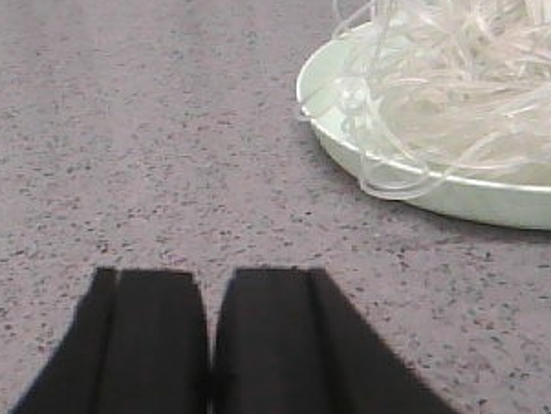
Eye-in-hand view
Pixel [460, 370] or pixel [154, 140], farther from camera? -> pixel [154, 140]
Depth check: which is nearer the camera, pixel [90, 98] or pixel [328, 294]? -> pixel [328, 294]
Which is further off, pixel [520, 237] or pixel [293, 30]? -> pixel [293, 30]
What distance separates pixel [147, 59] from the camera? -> 45.1 cm
